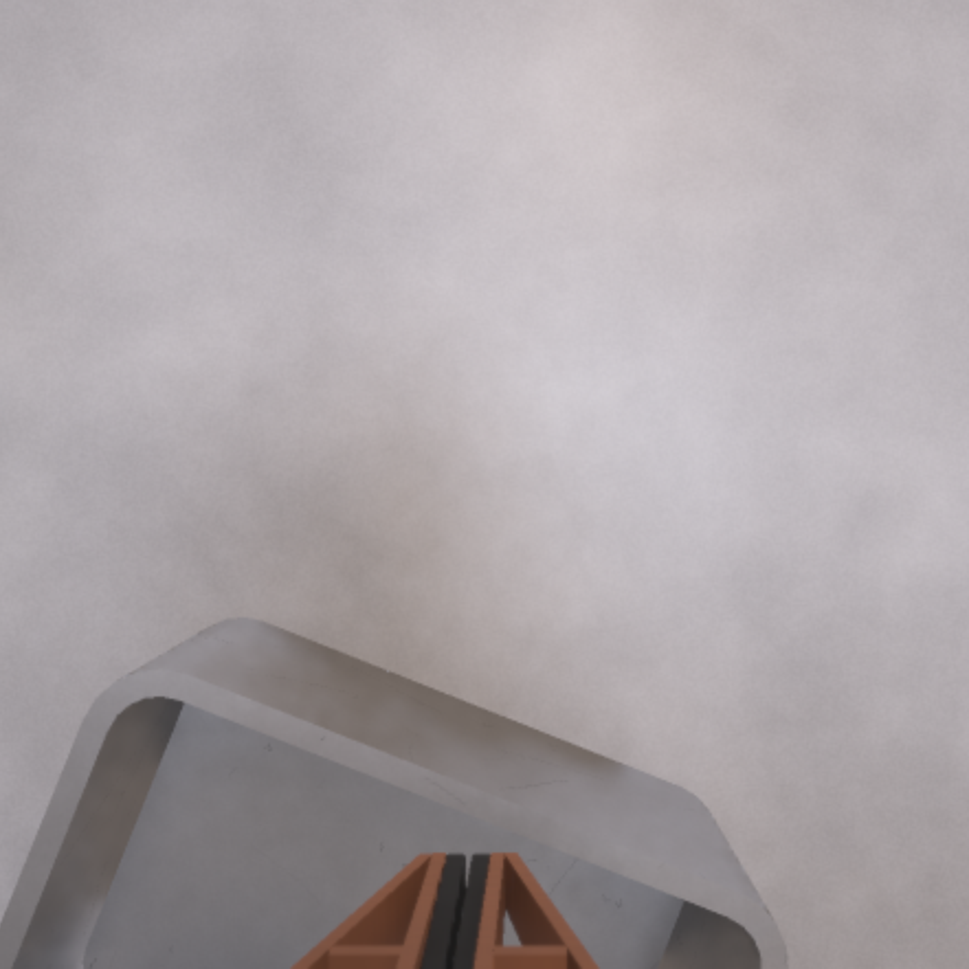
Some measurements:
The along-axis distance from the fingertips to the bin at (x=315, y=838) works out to 9.2 centimeters.
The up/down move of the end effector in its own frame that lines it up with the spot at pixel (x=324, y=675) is 0.9 centimeters up.
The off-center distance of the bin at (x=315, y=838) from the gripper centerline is 4.1 centimeters left.
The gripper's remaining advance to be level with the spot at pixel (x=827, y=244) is 10.0 centimeters.
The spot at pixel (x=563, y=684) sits 9.8 centimeters from the gripper's fingertips.
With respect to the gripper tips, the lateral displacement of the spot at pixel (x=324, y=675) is 3.4 centimeters left.
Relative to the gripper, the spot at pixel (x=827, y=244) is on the right.
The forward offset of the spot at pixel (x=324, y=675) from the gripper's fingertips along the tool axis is 7.2 centimeters.
